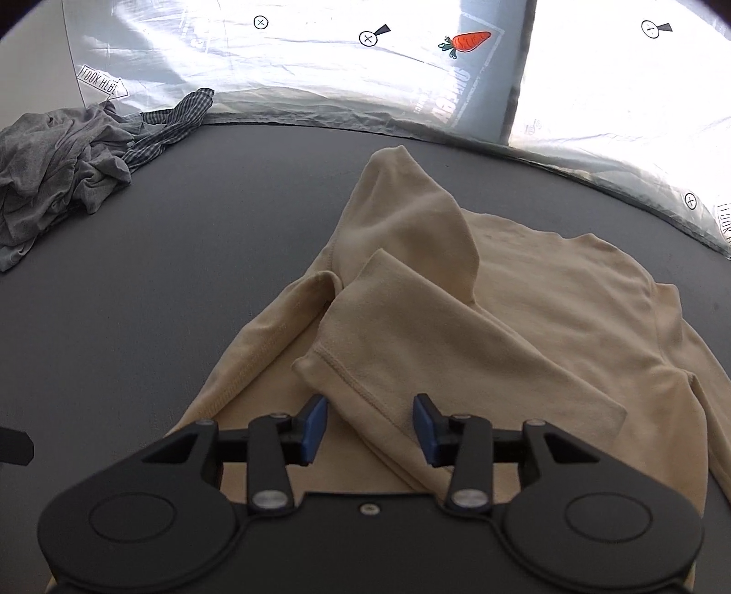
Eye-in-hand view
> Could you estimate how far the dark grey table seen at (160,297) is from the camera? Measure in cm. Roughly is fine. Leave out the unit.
23
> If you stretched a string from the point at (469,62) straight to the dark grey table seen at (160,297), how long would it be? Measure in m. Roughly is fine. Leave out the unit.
0.46
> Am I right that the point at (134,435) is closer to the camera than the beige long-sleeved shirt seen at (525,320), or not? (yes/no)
yes
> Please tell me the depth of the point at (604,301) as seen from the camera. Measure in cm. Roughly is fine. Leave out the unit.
24
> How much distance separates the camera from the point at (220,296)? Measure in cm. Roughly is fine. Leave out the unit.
23
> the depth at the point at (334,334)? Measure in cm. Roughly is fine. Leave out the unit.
17
